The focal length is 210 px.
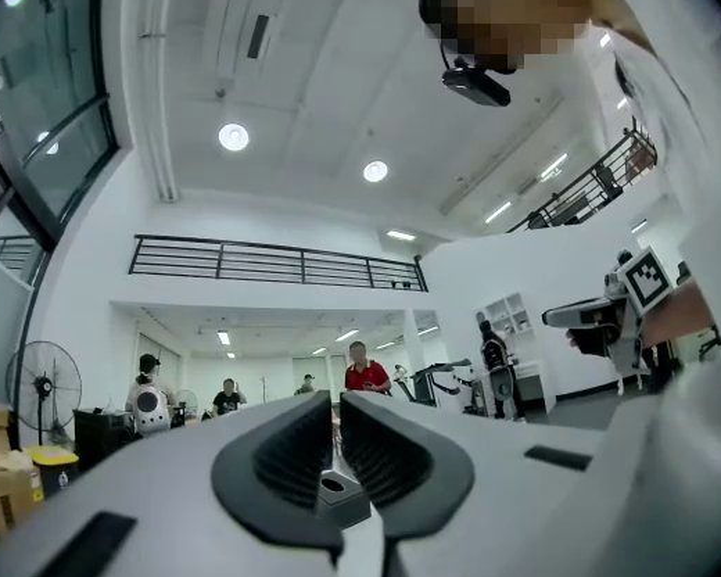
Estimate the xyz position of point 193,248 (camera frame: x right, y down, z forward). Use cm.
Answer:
(-295.2, -72.7, 300.3)

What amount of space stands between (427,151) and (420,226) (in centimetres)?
228.8

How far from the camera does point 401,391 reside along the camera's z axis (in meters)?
3.207

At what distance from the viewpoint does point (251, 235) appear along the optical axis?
3.737 meters

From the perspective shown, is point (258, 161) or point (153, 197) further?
point (258, 161)

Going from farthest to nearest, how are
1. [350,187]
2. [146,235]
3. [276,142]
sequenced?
[350,187]
[276,142]
[146,235]

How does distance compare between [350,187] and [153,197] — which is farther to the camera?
[350,187]

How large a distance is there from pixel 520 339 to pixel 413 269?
3379 millimetres

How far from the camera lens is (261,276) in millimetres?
3521

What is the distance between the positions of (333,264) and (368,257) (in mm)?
958

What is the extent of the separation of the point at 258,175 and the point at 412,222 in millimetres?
4664

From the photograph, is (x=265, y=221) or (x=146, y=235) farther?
(x=265, y=221)

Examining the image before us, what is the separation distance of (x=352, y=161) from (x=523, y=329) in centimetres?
541.2

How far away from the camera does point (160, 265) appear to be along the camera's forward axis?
260.9 cm

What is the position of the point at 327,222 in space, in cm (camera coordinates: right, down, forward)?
(-78.6, -164.0, 499.0)

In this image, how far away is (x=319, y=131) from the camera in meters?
4.153

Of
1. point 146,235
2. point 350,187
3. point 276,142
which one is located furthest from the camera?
point 350,187

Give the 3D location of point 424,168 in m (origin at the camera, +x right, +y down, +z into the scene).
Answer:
(1.958, -3.517, 5.640)

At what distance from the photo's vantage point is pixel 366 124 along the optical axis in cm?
422.0

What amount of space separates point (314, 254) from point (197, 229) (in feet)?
7.883

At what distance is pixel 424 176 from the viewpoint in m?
5.930

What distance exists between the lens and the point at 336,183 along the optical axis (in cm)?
559.6

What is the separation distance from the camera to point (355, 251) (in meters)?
4.989
